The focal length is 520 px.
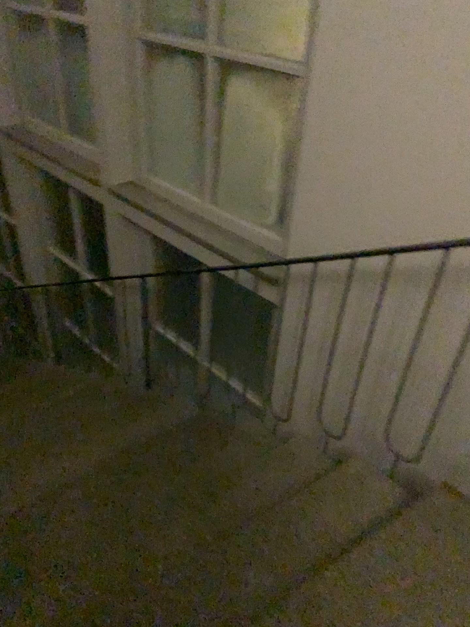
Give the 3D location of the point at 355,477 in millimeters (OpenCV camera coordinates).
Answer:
(431, 608, 1847)

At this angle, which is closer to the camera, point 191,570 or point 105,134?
point 191,570

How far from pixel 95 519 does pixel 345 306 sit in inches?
53.2

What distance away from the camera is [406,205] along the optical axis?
191cm

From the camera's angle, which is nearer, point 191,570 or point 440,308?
point 191,570

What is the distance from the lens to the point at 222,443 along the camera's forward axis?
237 centimetres

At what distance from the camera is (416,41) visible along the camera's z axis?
1.66 meters

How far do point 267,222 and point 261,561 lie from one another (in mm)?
1721

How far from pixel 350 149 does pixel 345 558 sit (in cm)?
142

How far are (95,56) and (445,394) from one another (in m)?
2.67

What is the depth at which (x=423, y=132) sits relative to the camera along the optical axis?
1.76m

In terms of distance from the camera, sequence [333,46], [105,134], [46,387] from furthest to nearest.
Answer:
[46,387] → [105,134] → [333,46]

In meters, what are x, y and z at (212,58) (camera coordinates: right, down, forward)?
(-0.11, -1.28, 2.68)

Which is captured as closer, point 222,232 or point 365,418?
point 365,418

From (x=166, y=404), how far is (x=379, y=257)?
1747 mm

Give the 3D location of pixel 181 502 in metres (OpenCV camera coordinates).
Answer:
(-0.20, 0.75, 2.00)

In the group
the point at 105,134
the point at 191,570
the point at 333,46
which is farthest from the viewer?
the point at 105,134

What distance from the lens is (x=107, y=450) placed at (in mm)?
2635

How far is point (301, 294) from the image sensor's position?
2.50 m

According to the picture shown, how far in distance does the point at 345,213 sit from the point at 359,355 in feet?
2.12

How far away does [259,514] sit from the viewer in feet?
5.71

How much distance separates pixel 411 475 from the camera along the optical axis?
5.72ft

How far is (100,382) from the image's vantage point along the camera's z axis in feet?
13.0
